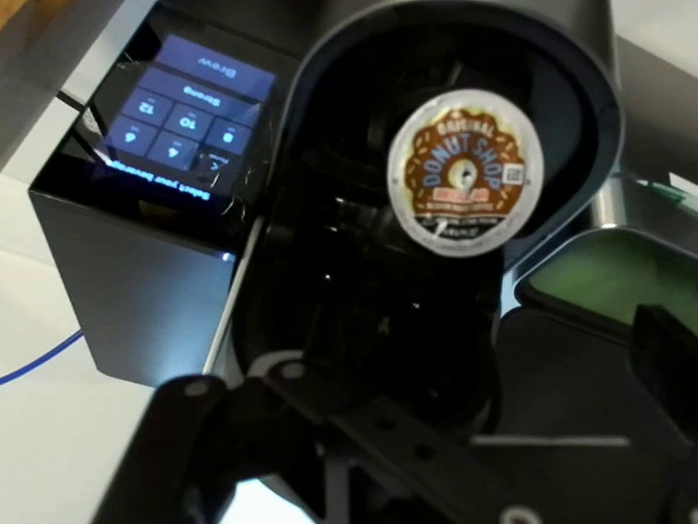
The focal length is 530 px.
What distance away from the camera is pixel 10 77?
23.2cm

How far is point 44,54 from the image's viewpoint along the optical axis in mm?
267

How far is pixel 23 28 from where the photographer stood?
211mm

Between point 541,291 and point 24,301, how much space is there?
68.1 centimetres

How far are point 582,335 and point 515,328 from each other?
6.3 cm

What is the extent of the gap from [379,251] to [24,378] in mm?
694

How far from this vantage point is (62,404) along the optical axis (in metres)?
0.75

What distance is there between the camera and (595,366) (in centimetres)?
41.4

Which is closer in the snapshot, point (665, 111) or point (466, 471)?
point (466, 471)

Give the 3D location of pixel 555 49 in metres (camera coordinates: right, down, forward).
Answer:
(0.060, -0.062, 0.152)

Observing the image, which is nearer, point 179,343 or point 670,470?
point 670,470

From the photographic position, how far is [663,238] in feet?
1.10

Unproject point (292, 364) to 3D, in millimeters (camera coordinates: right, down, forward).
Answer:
(-12, 22, 116)

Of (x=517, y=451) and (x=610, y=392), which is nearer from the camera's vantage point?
(x=517, y=451)

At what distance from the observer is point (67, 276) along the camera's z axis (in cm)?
26.6

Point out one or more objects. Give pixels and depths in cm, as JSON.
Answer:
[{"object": "coffee pod", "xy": [464, 173], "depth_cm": 16.3}]

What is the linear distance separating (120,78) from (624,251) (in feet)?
1.33

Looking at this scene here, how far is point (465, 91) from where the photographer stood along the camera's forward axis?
15.7cm
